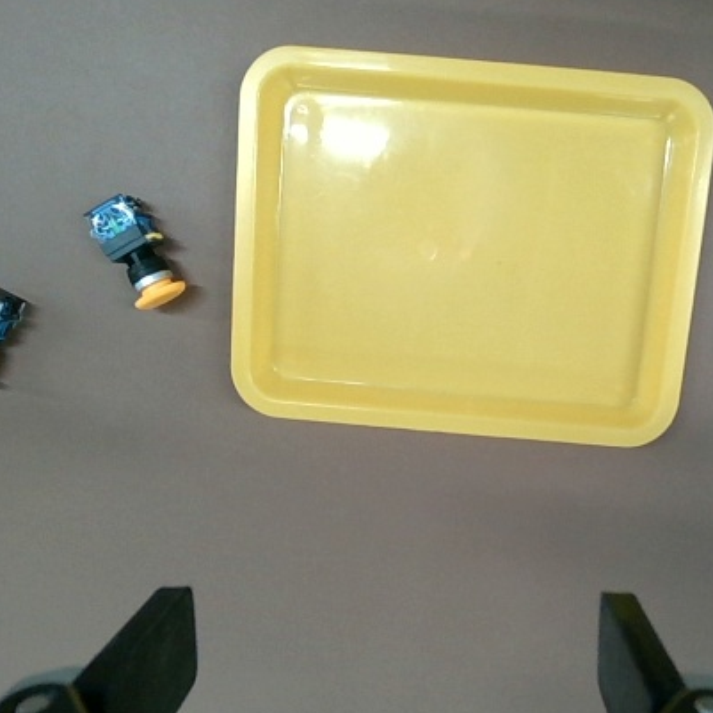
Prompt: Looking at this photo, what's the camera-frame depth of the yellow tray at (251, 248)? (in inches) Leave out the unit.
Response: 19.5

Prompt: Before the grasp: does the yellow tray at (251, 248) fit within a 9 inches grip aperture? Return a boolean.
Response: False

